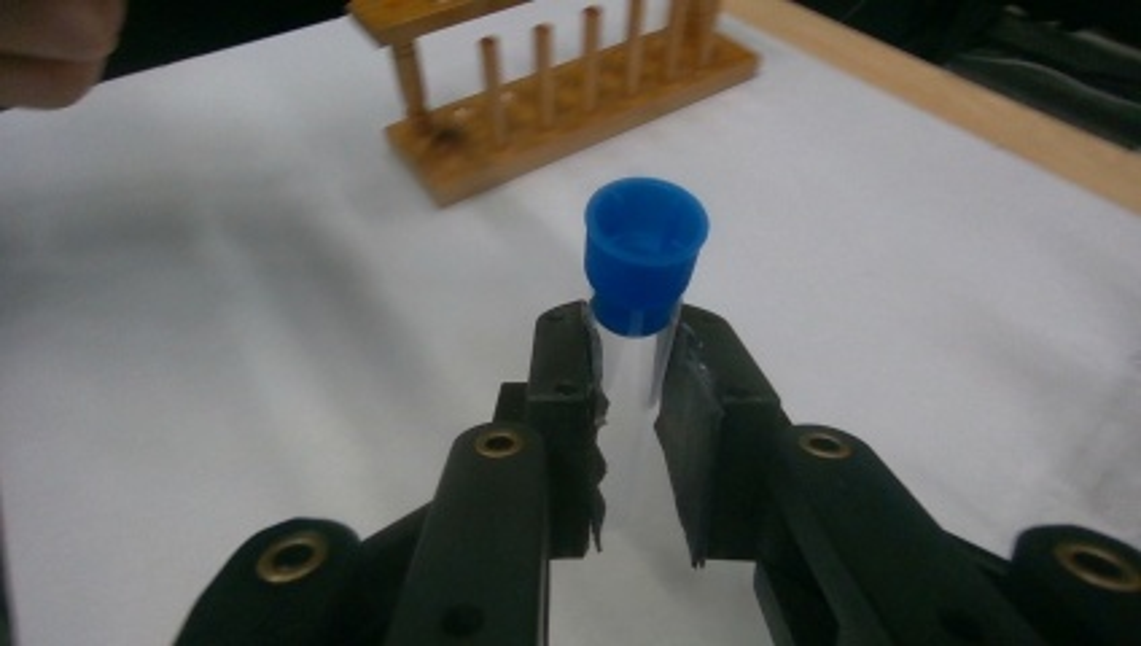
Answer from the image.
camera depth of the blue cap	0.07 m
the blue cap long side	0.02 m
